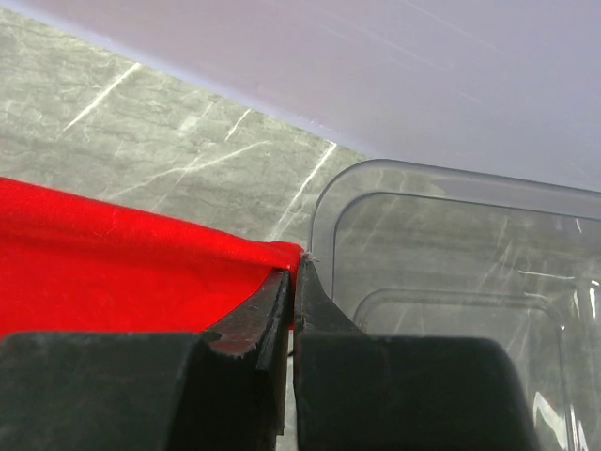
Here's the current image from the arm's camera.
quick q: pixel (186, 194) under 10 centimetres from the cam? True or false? false
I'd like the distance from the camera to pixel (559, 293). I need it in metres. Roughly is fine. 0.31 metres
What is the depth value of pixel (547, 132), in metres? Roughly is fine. 0.22 metres
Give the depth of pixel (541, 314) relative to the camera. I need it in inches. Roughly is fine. 12 inches
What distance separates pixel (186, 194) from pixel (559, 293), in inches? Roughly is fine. 12 inches
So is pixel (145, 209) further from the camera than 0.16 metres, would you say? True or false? true
